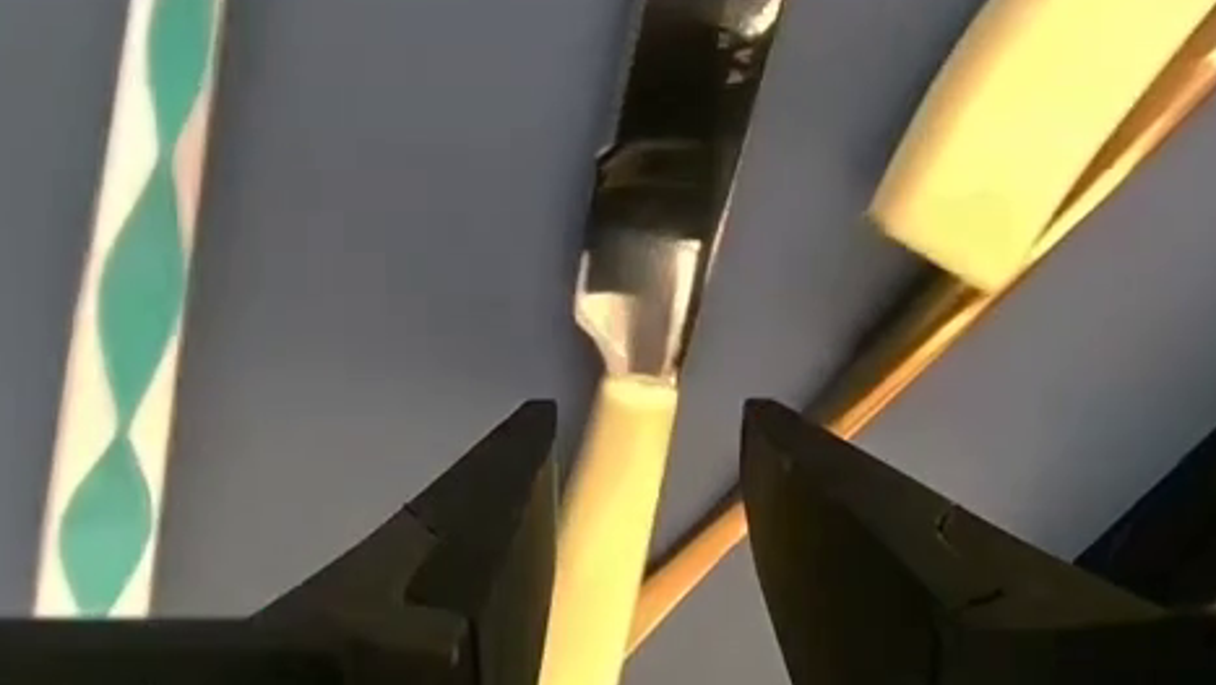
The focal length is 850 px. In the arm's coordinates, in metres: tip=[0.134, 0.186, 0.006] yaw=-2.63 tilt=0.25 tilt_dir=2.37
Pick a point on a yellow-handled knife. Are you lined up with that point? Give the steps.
Yellow-handled knife: pixel (634, 399)
Where the gripper would land: (669, 440)
Error right in the image: about -0.006 m
Error up in the image: about 0.007 m
Image right, in the arm's axes = (cos(yaw), sin(yaw)) = (cos(-2.63), sin(-2.63)) = (-0.872, -0.490)
Image up, in the arm's axes = (-sin(yaw), cos(yaw)) = (0.490, -0.872)
Move = error right * image right + error up * image up = -0.006 * (-0.872, -0.490) + 0.007 * (0.490, -0.872) = (0.009, -0.003) m
New position = tip + move = (0.134, 0.186) + (0.009, -0.003) = (0.143, 0.183) m
Distance to move = sqrt(0.009^2 + (-0.003)^2) = 0.009 m
Lined up (within 0.02 m)? 0.009 < 0.02, so yes
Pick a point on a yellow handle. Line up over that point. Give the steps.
Yellow handle: pixel (1102, 48)
Where the gripper would land: (669, 440)
Error right in the image: about 0.042 m
Error up in the image: about 0.050 m
Image right, in the arm's axes = (cos(yaw), sin(yaw)) = (cos(-2.63), sin(-2.63)) = (-0.872, -0.490)
Image up, in the arm's axes = (-sin(yaw), cos(yaw)) = (0.490, -0.872)
Move = error right * image right + error up * image up = 0.042 * (-0.872, -0.490) + 0.050 * (0.490, -0.872) = (-0.012, -0.064) m
New position = tip + move = (0.134, 0.186) + (-0.012, -0.064) = (0.122, 0.122) m
Distance to move = sqrt((-0.012)^2 + (-0.064)^2) = 0.065 m
Already lined up (within 0.02 m)? 0.065 >= 0.02, so no
